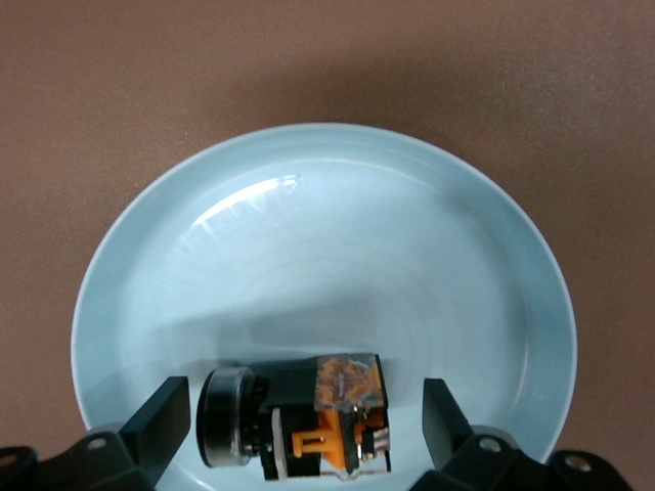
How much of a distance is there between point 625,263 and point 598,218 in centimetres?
2.3

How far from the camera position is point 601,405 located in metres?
0.172

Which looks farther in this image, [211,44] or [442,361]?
[442,361]

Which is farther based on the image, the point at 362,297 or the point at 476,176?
the point at 362,297

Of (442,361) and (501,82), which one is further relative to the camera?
(442,361)

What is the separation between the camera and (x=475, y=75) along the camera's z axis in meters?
0.140

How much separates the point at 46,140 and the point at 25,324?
0.252ft

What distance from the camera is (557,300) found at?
5.61 inches

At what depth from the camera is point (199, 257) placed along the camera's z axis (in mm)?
150

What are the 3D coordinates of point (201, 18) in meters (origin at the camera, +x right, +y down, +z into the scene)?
(-0.045, -0.080, 0.135)

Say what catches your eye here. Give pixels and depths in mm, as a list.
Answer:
- blue dish (491, 266): 149 mm

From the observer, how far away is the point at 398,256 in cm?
15.0

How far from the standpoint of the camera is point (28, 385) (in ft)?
0.556

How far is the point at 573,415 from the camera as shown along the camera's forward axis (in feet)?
0.568

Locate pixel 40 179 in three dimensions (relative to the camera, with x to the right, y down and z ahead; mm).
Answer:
(-110, -27, 149)

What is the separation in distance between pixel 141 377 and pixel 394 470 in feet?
0.376

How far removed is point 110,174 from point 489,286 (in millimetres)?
150

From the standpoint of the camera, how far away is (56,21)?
13.6cm
